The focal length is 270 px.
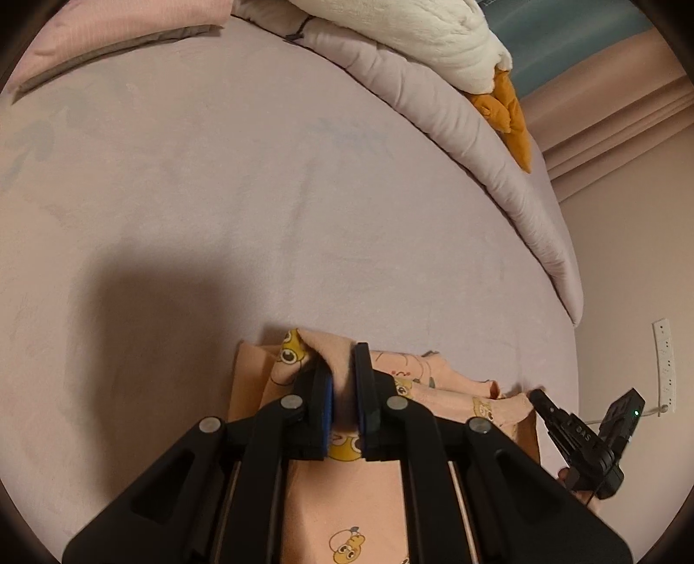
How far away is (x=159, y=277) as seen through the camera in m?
0.106

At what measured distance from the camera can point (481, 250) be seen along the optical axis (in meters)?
0.316

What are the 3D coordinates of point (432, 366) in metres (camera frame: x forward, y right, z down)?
(0.184, 0.063, 0.061)

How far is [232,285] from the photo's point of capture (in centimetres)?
12.8

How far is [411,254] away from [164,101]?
0.786 ft

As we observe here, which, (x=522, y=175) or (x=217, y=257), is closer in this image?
(x=217, y=257)

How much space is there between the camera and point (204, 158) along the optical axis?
0.137 m

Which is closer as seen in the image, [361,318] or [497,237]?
[361,318]

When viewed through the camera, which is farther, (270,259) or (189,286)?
(270,259)

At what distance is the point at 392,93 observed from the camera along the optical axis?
29.5 centimetres

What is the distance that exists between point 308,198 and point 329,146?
6.9 centimetres

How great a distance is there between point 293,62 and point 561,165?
143.5 cm

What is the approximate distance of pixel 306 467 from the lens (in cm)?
9.6

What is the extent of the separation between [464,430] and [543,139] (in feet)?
4.684

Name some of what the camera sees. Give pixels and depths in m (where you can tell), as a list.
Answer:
- small garment [347, 503]
- bed [260, 217]: 0.150 m

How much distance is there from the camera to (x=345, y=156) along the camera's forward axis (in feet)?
0.708

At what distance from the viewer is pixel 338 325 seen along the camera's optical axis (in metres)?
0.158

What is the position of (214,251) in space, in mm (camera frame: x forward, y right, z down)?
(127, -70, -17)
